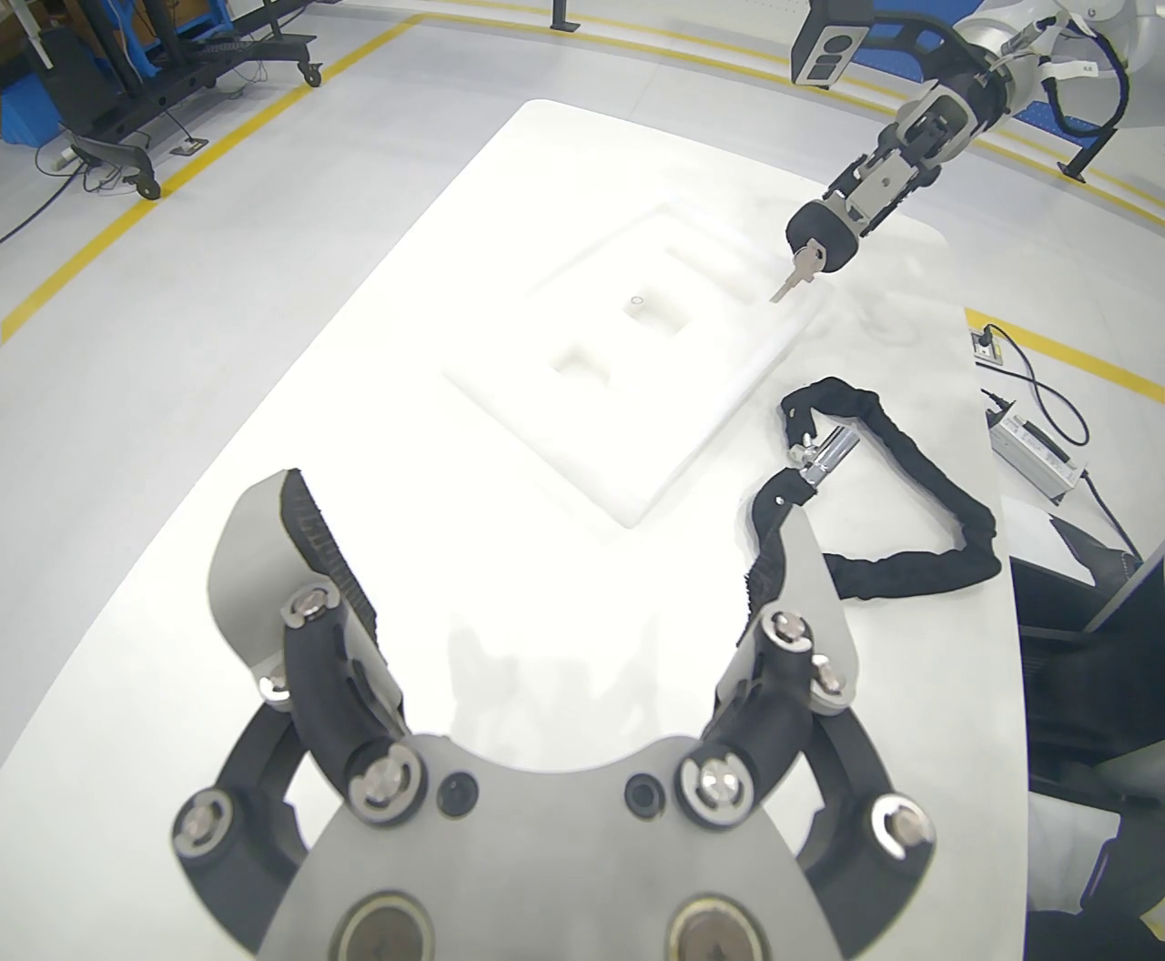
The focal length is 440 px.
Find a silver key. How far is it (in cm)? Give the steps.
Location: (811, 258)
Opposite edges: (773, 302), (821, 246)
Span in pixels = √((821 − 773)² + (302 − 246)²) = 74 px
True span ≈ 5.8 cm
Depth = focal length × true span ÷ span in pixels = 440 × 5.8 ÷ 74 = 34.5 cm
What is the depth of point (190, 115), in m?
1.69
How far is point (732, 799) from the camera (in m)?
0.06
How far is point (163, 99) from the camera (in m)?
1.48
